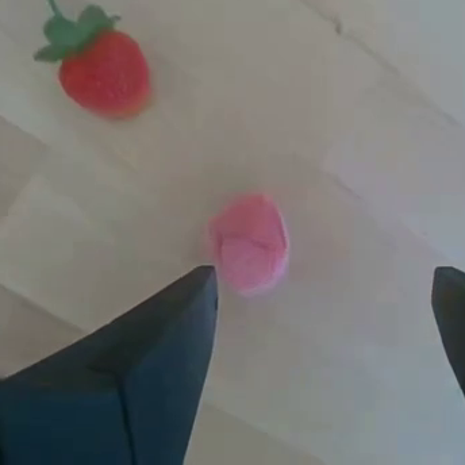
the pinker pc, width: roughly 27 mm
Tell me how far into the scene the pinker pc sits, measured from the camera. roughly 154 mm
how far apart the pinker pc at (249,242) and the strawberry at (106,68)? roughly 74 mm
